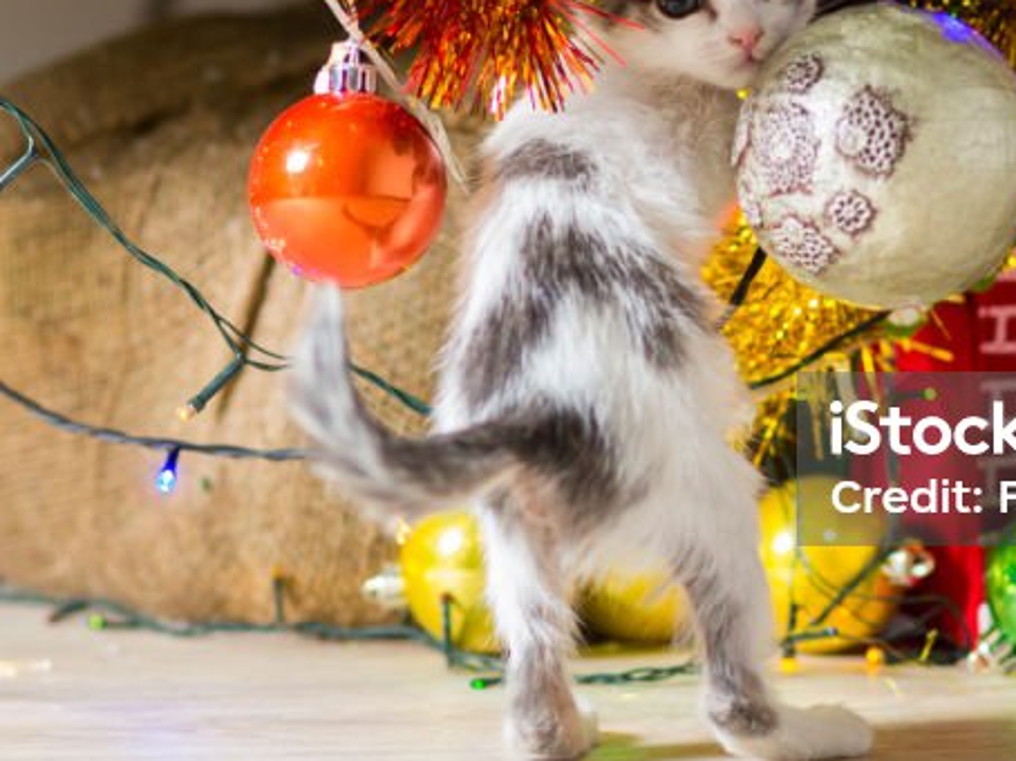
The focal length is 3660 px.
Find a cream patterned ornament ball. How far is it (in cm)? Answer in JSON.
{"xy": [887, 155], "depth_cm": 127.9}
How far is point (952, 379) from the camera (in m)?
1.50
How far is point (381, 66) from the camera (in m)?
1.33
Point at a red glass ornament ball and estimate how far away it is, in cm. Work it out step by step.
Pixel: (347, 189)
Edge pixels: (254, 160), (441, 218)
Size in the image = √((441 − 254)² + (218 − 160)²) = 196 px
Physical size ≈ 7.0 cm
Distance = focal length × physical size ÷ size in the image = 3660 × 7.0 ÷ 196 = 130.7 cm
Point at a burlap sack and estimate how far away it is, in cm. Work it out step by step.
Pixel: (124, 334)
Edge pixels: (83, 54), (171, 614)
Size in the image = √((171 − 83)² + (614 − 54)²) = 567 px
Physical size ≈ 25.3 cm
Distance = focal length × physical size ÷ size in the image = 3660 × 25.3 ÷ 567 = 163.3 cm
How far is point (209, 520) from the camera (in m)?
1.58
